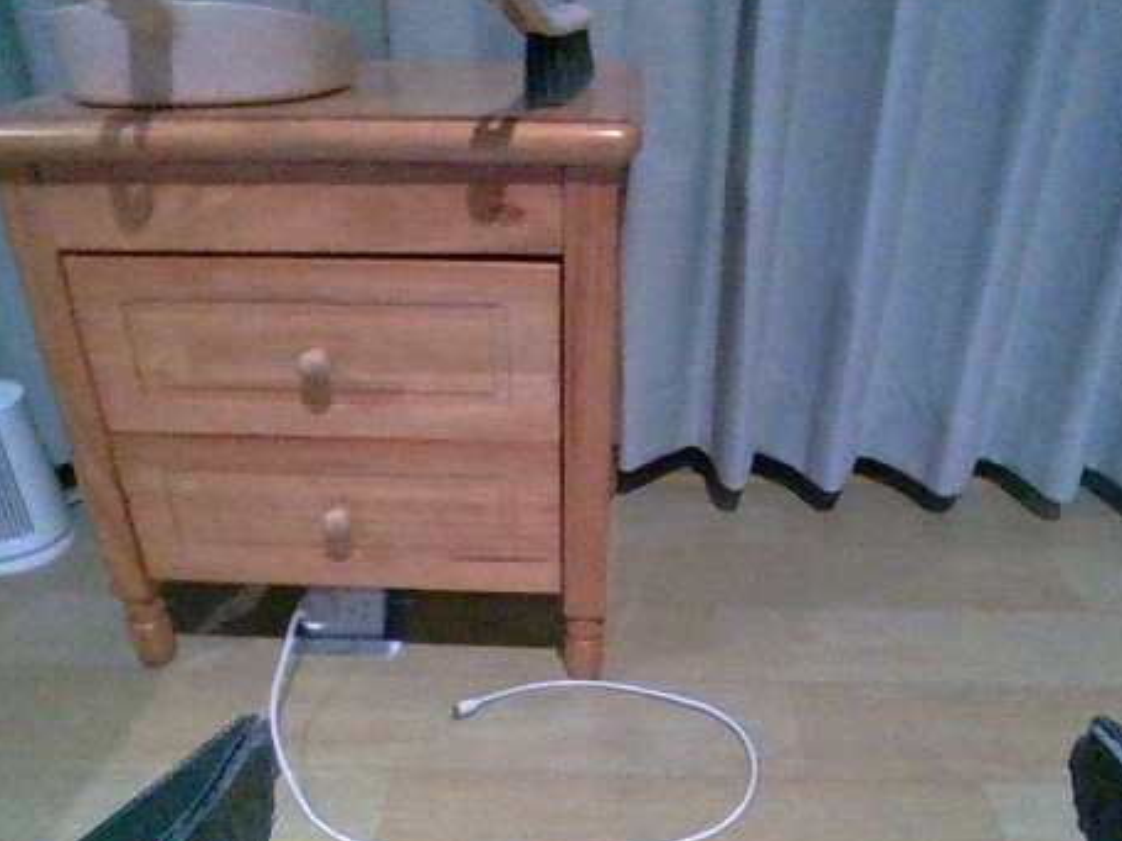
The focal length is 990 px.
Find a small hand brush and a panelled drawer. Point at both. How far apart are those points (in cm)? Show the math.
Small hand brush: pixel (556, 30), depth ≈ 78.5 cm
Panelled drawer: pixel (205, 344), depth ≈ 77.8 cm
Offset in the image plane ≈ 37.6 cm
Depth offset = 78.5 - 77.8 = 0.7 cm
Straight-line distance = √(offset in the image plane² + depth offset²) = √(37.6² + 0.7²) = 37.6 cm
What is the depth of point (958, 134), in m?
0.927
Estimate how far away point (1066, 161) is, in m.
0.933
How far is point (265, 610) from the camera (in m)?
1.043
